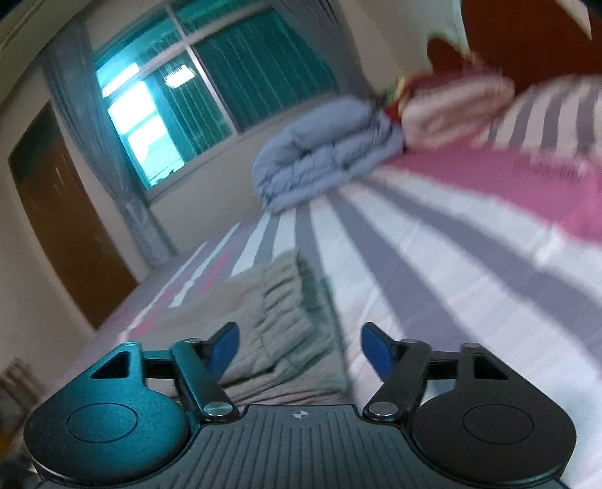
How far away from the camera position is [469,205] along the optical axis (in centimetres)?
36.8

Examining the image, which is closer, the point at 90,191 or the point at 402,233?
the point at 402,233

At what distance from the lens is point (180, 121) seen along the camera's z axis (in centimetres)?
152.5

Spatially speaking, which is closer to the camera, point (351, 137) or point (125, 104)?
point (351, 137)

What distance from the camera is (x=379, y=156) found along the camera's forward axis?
0.849 m

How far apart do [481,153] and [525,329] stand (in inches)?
20.92

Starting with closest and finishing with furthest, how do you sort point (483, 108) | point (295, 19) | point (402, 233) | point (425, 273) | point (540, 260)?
point (540, 260), point (425, 273), point (402, 233), point (483, 108), point (295, 19)

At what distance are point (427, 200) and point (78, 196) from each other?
6.692 ft

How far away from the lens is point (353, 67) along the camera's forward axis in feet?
4.436

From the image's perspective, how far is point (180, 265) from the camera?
3.483ft

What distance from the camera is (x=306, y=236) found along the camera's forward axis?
0.606m

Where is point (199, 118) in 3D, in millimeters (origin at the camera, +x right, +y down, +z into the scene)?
(-666, -883, 1530)

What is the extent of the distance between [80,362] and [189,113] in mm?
1523

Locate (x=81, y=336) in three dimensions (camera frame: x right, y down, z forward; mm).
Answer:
(-1699, 589, 1576)

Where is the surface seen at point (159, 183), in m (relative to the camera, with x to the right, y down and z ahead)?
(-0.940, -0.484, 1.593)

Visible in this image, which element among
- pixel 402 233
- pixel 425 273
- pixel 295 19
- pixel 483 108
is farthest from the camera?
pixel 295 19

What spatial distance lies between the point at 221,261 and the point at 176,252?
3.494ft

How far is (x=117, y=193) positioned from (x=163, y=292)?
1.063 meters

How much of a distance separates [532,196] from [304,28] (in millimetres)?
1601

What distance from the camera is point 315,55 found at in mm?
1422

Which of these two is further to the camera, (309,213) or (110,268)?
(110,268)

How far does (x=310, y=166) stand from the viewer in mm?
890

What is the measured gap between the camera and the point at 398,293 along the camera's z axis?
0.292m
